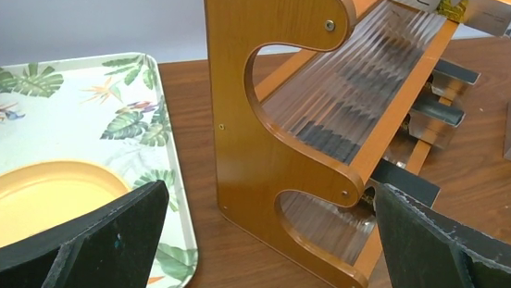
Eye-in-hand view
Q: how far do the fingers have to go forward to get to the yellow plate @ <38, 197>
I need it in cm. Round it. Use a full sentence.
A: In the gripper's forward direction, the gap from the tips to the yellow plate @ <38, 197> measures 14 centimeters.
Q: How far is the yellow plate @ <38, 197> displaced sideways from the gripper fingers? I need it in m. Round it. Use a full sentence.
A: The left/right gap between the gripper fingers and the yellow plate @ <38, 197> measures 0.28 meters to the left.
